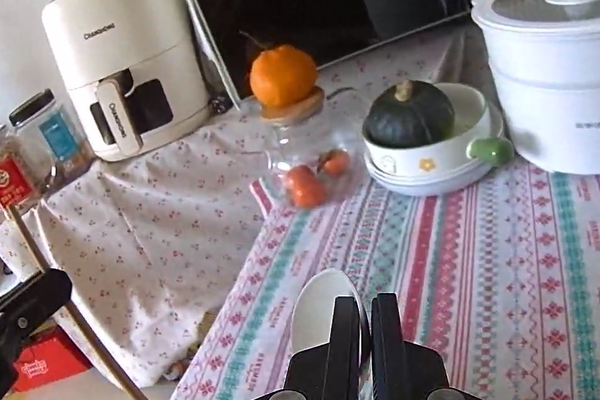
Suppose the right side of the image were blacked out. Would the dark green squash be hidden?
a: no b: yes
b
If you stood behind the camera looking the way it points, which hand would be on the side of the dark green squash: left or right?
a: right b: left
a
